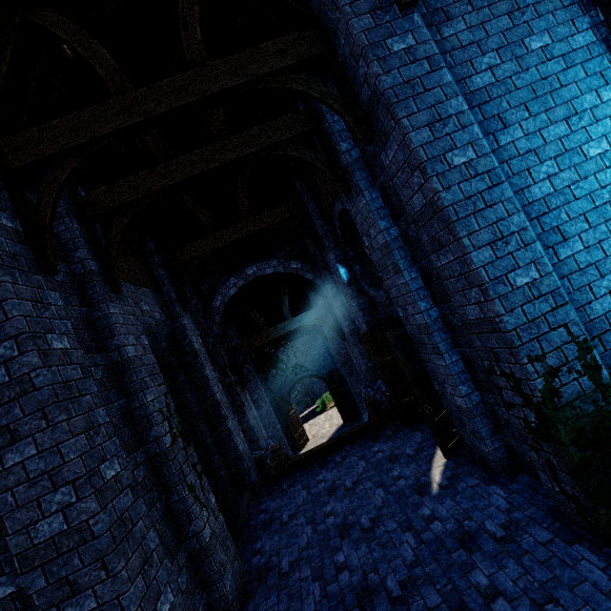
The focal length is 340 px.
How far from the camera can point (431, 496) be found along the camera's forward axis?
18.4 ft

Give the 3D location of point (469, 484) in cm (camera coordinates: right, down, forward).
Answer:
(267, 290, 548)

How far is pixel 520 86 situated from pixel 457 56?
86 centimetres

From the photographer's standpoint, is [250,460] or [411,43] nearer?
[411,43]

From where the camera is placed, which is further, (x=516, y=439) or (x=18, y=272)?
(x=516, y=439)

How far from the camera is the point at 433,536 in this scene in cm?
475

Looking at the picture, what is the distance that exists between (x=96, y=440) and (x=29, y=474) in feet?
1.89

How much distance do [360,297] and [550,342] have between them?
5.89m

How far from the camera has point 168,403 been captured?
5.79 meters

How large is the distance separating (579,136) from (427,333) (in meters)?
3.25

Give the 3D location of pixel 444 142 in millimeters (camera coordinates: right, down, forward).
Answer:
(1548, -1816, 3730)

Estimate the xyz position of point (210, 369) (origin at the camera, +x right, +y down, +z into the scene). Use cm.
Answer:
(-267, 181, 953)

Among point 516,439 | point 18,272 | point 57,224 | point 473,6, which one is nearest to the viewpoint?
point 18,272

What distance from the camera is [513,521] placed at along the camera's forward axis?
440 centimetres

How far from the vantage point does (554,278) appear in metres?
3.65

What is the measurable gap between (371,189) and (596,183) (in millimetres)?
2926

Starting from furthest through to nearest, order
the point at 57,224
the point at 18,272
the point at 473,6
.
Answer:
the point at 57,224 → the point at 473,6 → the point at 18,272

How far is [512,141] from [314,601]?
21.4 ft

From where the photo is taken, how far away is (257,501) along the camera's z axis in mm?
8496

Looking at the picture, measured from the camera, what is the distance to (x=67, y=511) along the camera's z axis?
315 centimetres

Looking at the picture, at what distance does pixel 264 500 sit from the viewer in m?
8.36

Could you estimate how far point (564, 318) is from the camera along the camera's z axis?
3616mm

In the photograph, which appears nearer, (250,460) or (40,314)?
(40,314)
